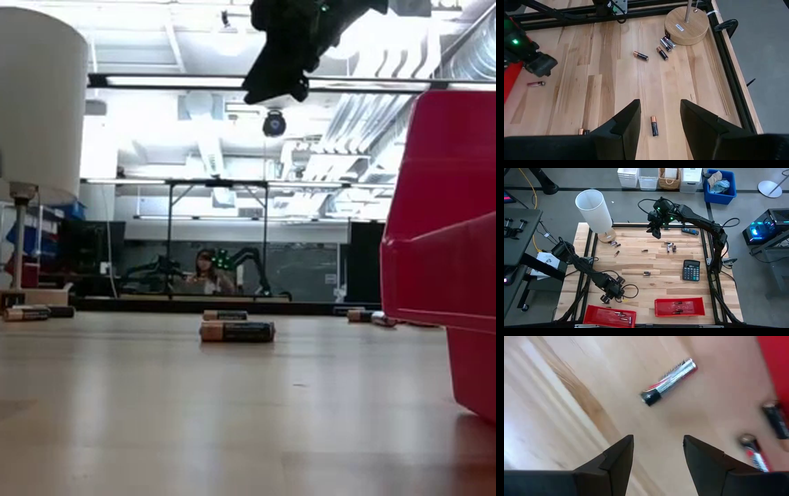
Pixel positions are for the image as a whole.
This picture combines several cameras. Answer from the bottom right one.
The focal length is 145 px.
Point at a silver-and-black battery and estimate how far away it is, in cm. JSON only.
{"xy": [668, 382], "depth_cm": 14.0}
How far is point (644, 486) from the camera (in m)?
0.156
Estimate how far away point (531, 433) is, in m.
0.143
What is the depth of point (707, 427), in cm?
14.9
